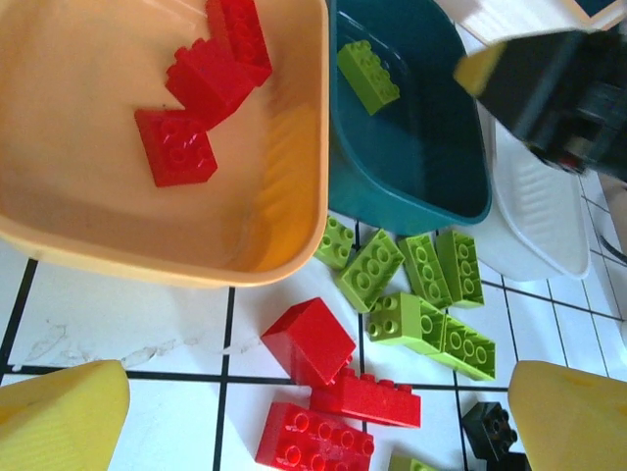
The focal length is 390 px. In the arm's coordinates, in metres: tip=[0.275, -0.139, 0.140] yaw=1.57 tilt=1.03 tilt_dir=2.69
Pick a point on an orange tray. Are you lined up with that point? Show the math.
Orange tray: pixel (83, 63)
Spot straight below the gripper: (161, 395)
Offset right in the picture ≈ -0.073 m
Offset up in the picture ≈ 0.174 m
Picture right, in the arm's axes = (cos(yaw), sin(yaw)) = (cos(1.57), sin(1.57)) = (0.001, 1.000)
Picture up, in the arm's axes = (-sin(yaw), cos(yaw)) = (-1.000, 0.001)
Move = offset right * picture right + offset up * picture up = -0.073 * (0.001, 1.000) + 0.174 * (-1.000, 0.001) = (-0.174, -0.073) m
Goal = tip + move = (0.275, -0.139) + (-0.174, -0.073) = (0.101, -0.212) m
Distance to move = sqrt((-0.174)^2 + (-0.073)^2) = 0.189 m
Lined up (within 0.02 m)? 0.189 >= 0.02, so no
